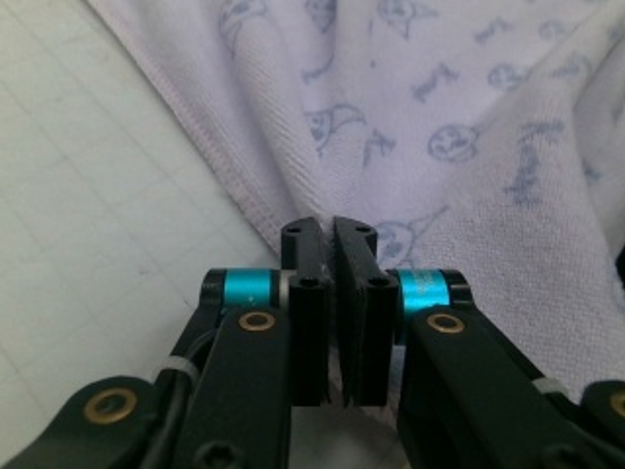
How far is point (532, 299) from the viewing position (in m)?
0.106

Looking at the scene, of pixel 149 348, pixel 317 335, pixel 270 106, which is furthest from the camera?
pixel 270 106

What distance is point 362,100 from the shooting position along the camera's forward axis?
0.150 meters

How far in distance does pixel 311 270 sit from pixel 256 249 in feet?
0.123

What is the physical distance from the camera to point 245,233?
0.384ft

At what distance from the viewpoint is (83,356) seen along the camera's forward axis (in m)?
0.097

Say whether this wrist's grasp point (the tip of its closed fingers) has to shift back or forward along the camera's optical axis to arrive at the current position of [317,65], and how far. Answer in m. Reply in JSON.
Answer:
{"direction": "forward", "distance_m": 0.043}

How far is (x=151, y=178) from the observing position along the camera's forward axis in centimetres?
12.6

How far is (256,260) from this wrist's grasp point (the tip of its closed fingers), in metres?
0.017

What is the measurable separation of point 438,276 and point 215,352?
4.5 cm

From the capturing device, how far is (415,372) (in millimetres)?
71

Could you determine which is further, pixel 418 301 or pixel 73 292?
pixel 73 292

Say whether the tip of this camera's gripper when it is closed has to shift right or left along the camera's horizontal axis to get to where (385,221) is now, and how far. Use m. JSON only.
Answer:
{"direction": "right", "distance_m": 0.018}

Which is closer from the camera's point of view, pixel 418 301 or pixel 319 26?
pixel 418 301

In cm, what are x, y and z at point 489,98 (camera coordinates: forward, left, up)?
(17.2, -6.9, 5.4)

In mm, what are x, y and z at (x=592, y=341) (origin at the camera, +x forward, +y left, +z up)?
(101, -64, -24)

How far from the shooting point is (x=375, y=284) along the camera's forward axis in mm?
79

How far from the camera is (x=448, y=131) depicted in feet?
0.509

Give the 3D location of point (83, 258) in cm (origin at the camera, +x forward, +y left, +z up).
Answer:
(10.9, 6.1, -0.7)

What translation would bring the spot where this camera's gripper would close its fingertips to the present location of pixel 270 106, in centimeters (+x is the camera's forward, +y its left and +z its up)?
(0.8, 1.4, 4.4)

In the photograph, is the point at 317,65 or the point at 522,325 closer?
the point at 522,325

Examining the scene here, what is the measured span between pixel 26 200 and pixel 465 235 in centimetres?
12.2

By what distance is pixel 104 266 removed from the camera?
10.9 cm

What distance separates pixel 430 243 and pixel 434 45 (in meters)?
0.106

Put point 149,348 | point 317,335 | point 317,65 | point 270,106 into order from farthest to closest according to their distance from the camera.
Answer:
point 317,65, point 270,106, point 149,348, point 317,335

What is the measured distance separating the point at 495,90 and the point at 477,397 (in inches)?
5.99
